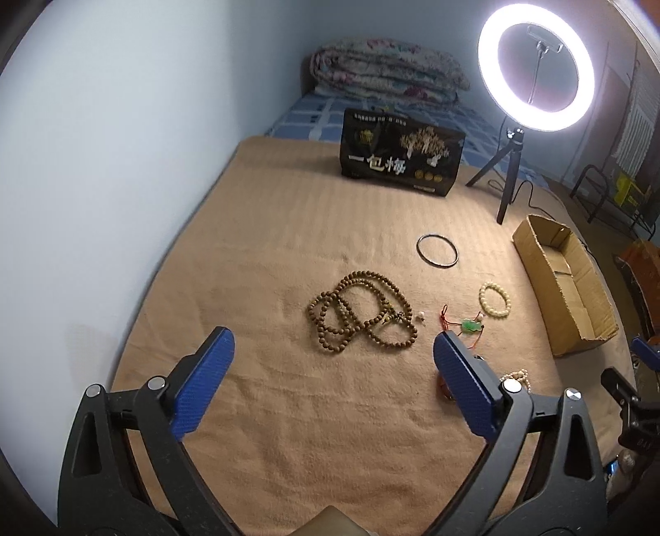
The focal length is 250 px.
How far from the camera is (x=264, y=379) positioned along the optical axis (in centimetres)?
24.4

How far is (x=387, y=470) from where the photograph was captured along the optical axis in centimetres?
18.5

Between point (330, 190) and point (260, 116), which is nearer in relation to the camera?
point (330, 190)

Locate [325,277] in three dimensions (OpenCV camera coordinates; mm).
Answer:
(-7, 23, 334)

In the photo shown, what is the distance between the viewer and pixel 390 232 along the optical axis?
0.40m

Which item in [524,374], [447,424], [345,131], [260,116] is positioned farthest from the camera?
[260,116]

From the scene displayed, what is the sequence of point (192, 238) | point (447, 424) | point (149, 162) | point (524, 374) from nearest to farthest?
point (447, 424)
point (524, 374)
point (149, 162)
point (192, 238)

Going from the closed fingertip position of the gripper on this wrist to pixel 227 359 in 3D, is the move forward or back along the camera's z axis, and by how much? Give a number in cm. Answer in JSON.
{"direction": "back", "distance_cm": 2.9}

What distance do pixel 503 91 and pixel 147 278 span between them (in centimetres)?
68.0

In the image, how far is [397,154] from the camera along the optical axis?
0.45 metres

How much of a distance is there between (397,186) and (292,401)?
430 mm

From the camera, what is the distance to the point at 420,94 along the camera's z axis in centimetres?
95.4

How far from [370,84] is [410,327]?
3.595ft

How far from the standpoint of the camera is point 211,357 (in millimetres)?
89

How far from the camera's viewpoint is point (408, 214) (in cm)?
43.4

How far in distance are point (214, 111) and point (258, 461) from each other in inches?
22.38

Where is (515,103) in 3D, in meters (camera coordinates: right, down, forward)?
(0.341, -0.290, 0.308)

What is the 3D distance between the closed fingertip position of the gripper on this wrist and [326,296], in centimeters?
18.1

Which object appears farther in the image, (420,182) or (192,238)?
(420,182)

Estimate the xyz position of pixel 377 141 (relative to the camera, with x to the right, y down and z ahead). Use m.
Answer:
(0.089, -0.225, 0.441)

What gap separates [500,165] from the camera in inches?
26.87

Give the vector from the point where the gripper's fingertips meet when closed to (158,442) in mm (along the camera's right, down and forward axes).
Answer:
(-45, 13, -89)

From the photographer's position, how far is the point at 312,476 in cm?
18.0

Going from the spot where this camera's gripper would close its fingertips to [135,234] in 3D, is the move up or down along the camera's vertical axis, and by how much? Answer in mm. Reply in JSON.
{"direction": "up", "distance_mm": 70}

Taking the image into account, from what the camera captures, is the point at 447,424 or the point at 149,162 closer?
the point at 447,424

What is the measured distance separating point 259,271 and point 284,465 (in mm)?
243

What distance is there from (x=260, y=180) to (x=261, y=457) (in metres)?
0.46
